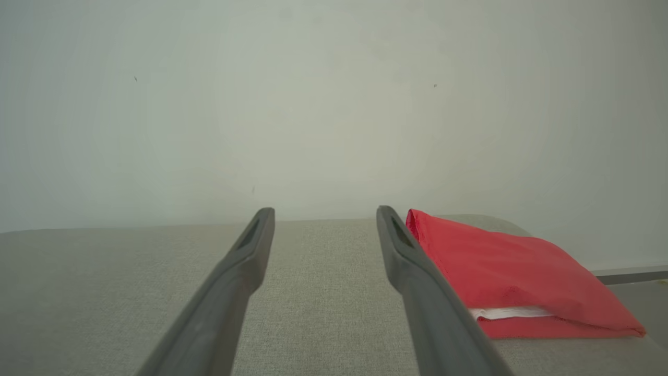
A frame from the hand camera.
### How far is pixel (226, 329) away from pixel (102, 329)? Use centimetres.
It's about 28.6 cm.

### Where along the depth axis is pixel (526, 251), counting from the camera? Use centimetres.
Approximately 29.7 cm.

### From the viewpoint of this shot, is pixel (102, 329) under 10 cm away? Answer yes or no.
No.

